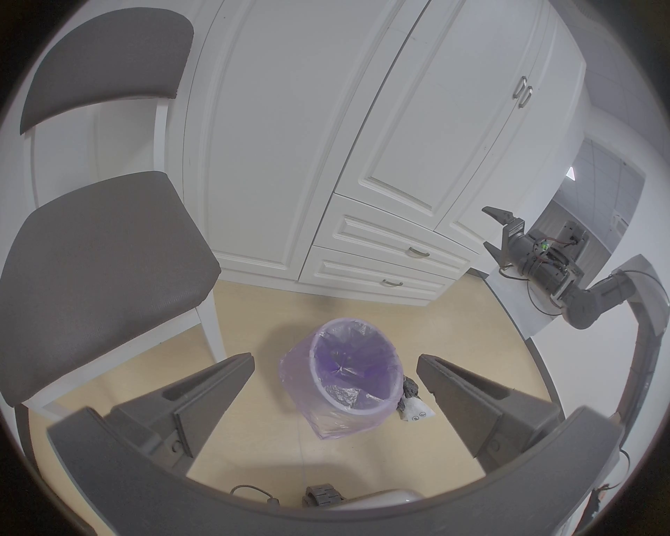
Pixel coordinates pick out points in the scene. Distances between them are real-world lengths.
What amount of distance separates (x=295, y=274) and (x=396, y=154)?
50.8 cm

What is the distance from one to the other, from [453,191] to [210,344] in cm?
74.6

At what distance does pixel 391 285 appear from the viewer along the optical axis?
79.3 cm

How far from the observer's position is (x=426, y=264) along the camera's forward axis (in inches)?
28.47

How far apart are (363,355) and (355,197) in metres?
0.439

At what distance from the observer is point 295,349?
38.0cm

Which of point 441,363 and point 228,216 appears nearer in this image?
point 441,363

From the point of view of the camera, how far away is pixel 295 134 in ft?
1.127

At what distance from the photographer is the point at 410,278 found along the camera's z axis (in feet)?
2.551

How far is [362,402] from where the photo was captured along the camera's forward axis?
29.7 centimetres

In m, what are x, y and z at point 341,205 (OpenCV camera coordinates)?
(0.019, -0.177, 0.490)

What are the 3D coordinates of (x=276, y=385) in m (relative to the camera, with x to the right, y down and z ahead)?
(-0.174, 0.348, 0.468)

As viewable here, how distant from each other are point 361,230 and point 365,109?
0.337m

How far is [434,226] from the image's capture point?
0.589 m

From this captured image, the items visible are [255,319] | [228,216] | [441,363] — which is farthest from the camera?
[255,319]

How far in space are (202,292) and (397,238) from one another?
1.911ft

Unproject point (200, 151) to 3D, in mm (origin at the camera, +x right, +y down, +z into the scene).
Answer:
(-320, -278, 320)

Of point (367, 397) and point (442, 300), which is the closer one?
point (367, 397)

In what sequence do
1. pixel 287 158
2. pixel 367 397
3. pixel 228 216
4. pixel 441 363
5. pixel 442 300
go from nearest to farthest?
1. pixel 441 363
2. pixel 367 397
3. pixel 287 158
4. pixel 228 216
5. pixel 442 300

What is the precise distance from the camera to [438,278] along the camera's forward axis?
812 mm

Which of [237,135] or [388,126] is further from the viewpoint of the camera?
[388,126]

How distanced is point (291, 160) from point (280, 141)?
52mm

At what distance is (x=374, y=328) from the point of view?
46.0cm
